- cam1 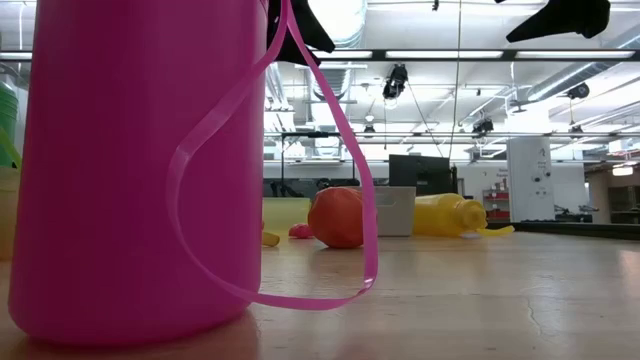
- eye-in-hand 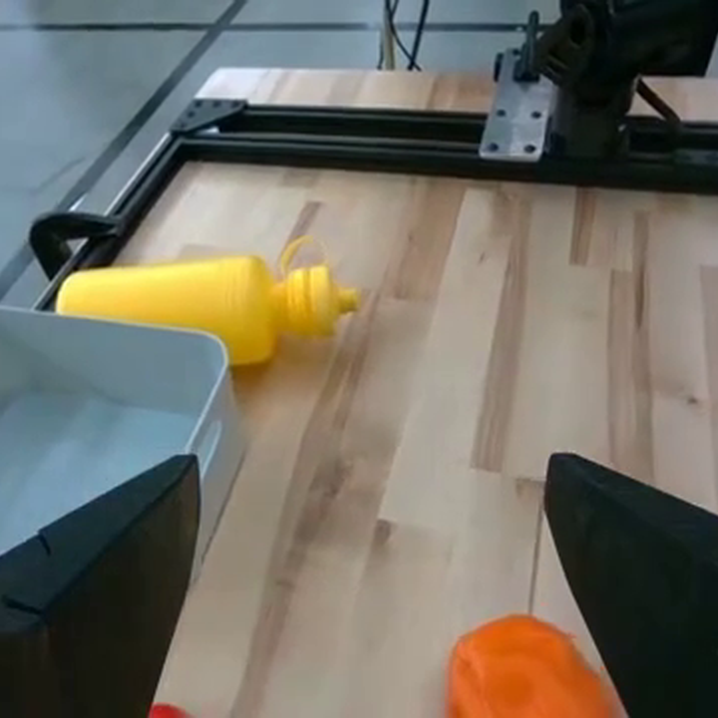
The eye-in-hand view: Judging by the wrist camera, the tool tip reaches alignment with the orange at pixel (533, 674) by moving down.
